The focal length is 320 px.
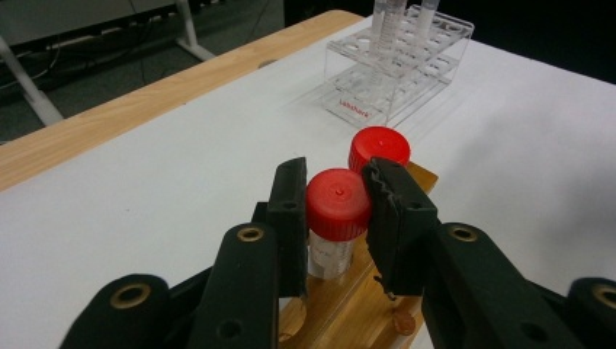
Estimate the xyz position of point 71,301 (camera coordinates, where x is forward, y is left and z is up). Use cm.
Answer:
(19.8, 14.9, -8.0)

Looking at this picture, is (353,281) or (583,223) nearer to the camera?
(353,281)

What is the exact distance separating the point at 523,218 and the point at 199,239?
0.842 ft

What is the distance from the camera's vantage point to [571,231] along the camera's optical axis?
9.74 inches

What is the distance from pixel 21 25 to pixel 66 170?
141.2cm

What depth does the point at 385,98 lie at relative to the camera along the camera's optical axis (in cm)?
30.3

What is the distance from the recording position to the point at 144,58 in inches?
64.25

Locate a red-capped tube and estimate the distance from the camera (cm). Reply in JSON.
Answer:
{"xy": [337, 208], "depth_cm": 8.0}

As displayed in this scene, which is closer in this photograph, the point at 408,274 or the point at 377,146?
the point at 408,274

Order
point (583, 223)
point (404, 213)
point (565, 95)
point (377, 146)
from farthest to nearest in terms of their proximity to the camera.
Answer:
point (565, 95) > point (583, 223) > point (377, 146) > point (404, 213)

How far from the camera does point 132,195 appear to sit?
257 millimetres

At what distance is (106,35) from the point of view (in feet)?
5.91

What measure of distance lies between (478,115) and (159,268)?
0.35 metres

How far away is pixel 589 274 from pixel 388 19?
251mm

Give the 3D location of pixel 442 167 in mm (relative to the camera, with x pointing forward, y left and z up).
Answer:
(292, -125, 6)

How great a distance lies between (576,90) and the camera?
392 mm

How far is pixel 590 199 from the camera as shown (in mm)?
270

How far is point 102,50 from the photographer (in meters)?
1.68
